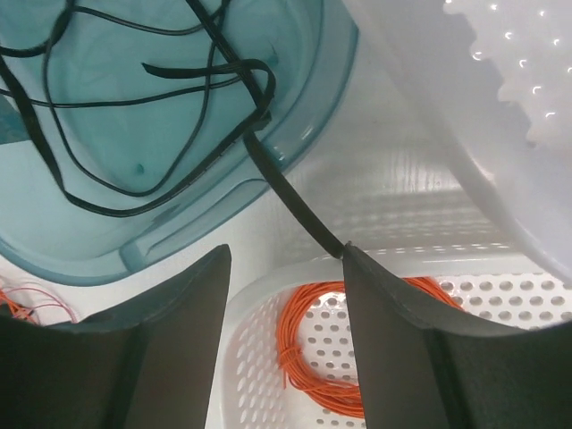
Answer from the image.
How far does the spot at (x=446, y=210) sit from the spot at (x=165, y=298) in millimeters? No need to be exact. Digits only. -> 195
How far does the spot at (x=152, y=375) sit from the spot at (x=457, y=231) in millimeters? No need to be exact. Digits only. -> 214
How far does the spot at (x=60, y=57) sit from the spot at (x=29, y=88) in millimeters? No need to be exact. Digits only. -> 36
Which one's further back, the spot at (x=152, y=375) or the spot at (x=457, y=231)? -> spot at (x=457, y=231)
